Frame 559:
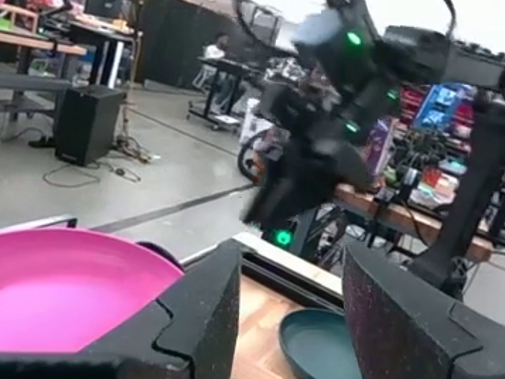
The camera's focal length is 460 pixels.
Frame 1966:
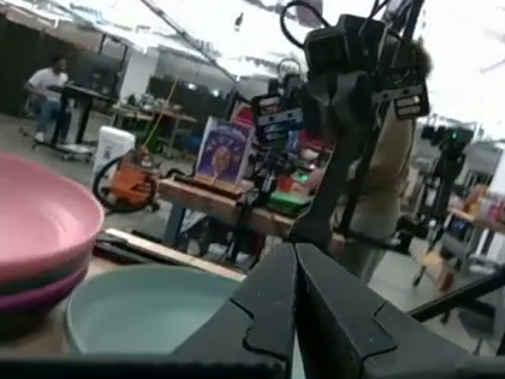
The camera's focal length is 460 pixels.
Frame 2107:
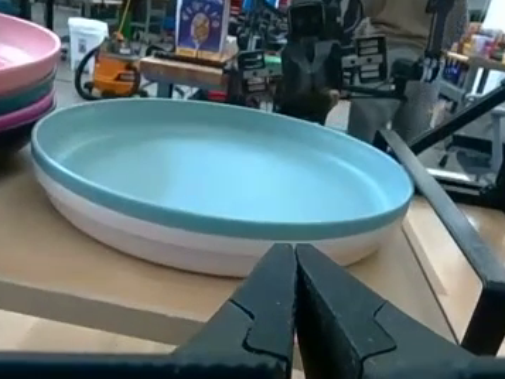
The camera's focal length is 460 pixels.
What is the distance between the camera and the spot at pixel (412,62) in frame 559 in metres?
0.47 metres.

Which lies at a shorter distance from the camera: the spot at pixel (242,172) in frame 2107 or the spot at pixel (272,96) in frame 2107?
The spot at pixel (242,172) in frame 2107.

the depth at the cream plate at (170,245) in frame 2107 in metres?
0.17 metres.

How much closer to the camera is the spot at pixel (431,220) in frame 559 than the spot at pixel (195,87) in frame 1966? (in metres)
3.74 metres.

